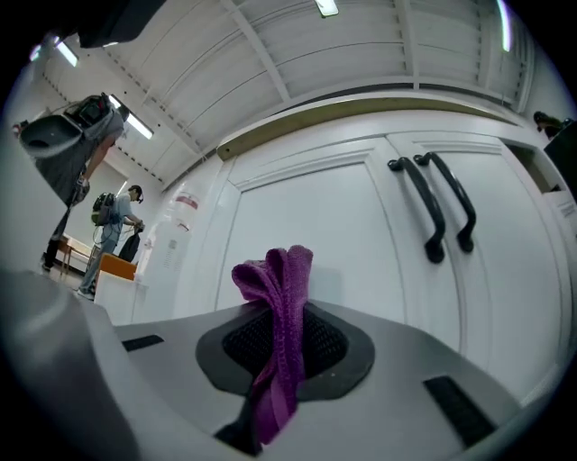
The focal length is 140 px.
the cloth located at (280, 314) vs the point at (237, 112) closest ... the cloth located at (280, 314)
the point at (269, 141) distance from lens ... 26 cm
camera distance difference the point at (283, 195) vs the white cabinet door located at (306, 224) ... 3 cm
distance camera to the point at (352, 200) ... 14 cm
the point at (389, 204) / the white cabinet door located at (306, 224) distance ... 9 cm
